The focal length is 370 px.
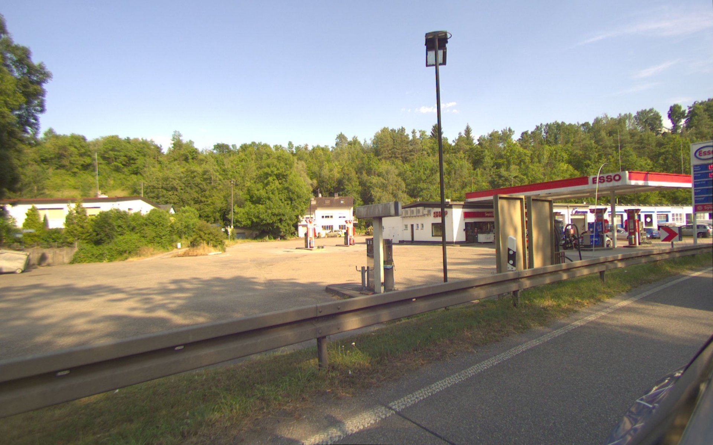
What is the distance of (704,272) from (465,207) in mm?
28236

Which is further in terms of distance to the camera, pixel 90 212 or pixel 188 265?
pixel 90 212

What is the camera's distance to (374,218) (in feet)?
32.5

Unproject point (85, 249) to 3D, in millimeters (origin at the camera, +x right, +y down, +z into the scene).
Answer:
(-28166, 3136, 39007)

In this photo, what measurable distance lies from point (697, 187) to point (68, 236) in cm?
5473

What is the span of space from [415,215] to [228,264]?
26.4 m

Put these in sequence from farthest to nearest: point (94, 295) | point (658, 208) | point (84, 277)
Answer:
point (658, 208)
point (84, 277)
point (94, 295)

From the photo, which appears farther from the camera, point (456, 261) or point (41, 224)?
point (41, 224)

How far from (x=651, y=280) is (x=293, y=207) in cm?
6445

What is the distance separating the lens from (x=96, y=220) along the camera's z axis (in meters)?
38.8

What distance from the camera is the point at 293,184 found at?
228 ft

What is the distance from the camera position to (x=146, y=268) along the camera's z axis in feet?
66.0

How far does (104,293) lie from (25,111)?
19727 millimetres

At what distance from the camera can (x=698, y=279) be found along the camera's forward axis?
9.26 m

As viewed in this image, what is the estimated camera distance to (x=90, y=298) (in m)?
11.1

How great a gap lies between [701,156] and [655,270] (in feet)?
68.7

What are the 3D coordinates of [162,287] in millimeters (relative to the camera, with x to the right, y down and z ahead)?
(-6710, 2364, 13065)

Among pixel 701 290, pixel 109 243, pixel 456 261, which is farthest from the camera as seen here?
pixel 109 243

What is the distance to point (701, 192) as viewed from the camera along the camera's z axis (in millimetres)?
23997

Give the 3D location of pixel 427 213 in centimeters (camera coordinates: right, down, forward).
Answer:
(850, -56, 4147)

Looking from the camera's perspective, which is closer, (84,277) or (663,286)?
(663,286)

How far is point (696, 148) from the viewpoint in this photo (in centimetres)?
2422

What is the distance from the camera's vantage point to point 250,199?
71.7 metres
